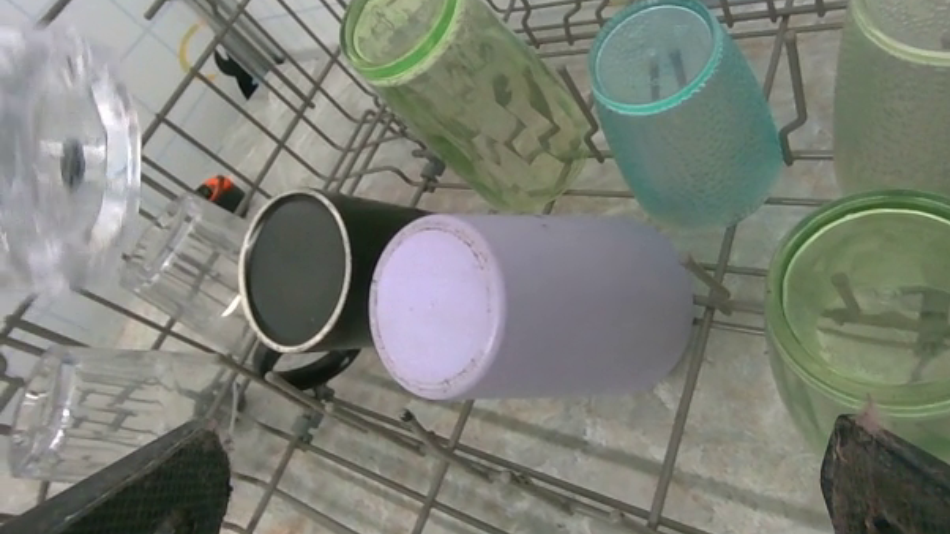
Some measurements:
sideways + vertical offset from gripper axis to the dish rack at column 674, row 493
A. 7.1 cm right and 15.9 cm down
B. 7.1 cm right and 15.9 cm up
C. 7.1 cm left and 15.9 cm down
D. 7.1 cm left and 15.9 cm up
A
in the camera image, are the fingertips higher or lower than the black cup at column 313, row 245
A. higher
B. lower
B
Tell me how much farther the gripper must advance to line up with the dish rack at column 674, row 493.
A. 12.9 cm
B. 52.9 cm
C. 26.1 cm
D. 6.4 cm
A
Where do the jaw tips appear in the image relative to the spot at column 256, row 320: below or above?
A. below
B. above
A
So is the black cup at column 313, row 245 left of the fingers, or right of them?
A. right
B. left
B
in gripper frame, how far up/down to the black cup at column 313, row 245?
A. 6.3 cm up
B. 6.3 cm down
B
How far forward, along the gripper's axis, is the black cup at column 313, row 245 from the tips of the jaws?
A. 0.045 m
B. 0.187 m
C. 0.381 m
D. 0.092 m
B
